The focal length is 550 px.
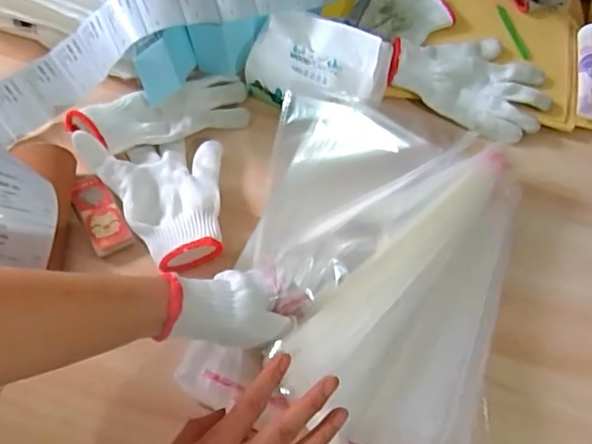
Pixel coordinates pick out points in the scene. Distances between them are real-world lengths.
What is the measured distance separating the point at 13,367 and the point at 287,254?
0.209m

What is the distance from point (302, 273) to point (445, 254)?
136 millimetres

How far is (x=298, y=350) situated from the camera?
444 mm

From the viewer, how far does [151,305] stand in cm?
39.1

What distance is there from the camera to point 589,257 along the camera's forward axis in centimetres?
57.8

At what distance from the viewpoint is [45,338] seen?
35.1cm

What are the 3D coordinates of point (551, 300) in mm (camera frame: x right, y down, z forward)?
(248, 76, 540)

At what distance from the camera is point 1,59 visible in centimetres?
66.1

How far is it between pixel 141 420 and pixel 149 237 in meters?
0.170

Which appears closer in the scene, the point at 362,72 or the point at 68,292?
the point at 68,292

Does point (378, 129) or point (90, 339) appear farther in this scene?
point (378, 129)

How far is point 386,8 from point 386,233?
1.196ft

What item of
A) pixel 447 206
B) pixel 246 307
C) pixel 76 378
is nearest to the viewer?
pixel 246 307

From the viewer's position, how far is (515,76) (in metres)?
0.663

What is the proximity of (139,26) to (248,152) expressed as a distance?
0.170 meters

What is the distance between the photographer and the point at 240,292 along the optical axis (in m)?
0.431

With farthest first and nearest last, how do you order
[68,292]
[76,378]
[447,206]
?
[447,206]
[76,378]
[68,292]

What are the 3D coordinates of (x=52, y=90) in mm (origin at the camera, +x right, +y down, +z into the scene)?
(-269, -146, 613)

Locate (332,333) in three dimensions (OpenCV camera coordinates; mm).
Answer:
(30, 91, 450)

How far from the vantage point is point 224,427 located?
0.389 metres

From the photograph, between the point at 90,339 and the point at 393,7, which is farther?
the point at 393,7

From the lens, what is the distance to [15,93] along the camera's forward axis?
597 millimetres

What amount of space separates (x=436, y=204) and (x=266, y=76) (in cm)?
23.4
